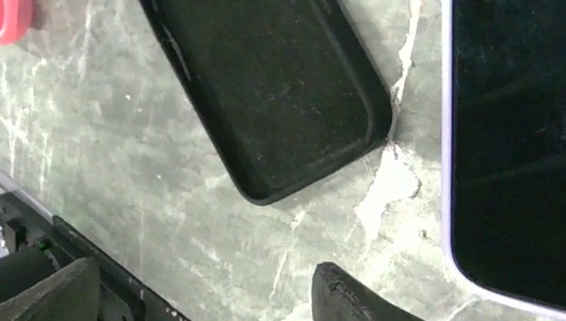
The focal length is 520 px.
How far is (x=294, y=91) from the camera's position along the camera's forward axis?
192mm

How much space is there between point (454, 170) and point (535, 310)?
44 mm

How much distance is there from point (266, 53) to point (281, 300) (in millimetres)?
108

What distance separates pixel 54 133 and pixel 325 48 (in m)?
0.233

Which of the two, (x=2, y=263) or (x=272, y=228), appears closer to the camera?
(x=272, y=228)

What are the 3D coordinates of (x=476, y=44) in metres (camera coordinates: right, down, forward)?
(0.048, -0.029, 0.139)

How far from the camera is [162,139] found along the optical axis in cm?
25.8

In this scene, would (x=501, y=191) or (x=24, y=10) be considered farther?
(x=24, y=10)

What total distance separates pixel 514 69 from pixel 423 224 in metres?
0.059

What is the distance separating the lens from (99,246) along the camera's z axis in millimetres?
340

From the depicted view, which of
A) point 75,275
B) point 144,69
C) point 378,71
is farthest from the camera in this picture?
point 144,69

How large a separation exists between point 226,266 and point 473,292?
12.0cm

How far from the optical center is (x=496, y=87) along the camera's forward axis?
0.138 metres

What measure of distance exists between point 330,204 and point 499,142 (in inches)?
2.80

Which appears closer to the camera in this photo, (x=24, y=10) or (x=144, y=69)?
(x=144, y=69)

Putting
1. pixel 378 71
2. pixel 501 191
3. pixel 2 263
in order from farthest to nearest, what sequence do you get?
pixel 2 263 > pixel 378 71 > pixel 501 191

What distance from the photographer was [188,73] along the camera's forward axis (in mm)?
220

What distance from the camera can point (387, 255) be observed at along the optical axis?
186mm

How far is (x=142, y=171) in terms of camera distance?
0.278 metres

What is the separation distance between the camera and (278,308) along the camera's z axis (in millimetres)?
232

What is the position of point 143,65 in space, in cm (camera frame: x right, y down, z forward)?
(-6.9, -4.6, 25.2)

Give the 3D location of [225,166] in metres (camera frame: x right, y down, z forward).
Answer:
(-0.024, 0.003, 0.214)

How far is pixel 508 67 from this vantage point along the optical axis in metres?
0.135
